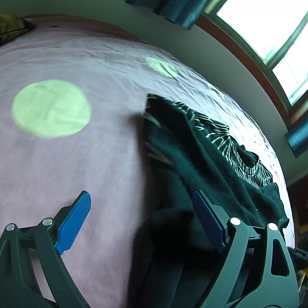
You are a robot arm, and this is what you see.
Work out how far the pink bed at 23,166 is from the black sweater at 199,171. approximately 18.0 centimeters
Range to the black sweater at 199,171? approximately 16.4 centimeters
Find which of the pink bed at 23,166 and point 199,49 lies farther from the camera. point 199,49
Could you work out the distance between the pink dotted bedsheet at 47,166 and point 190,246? approximately 13.7 centimeters
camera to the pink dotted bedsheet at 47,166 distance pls approximately 10.3 centimeters
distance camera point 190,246 approximately 9.8 centimeters
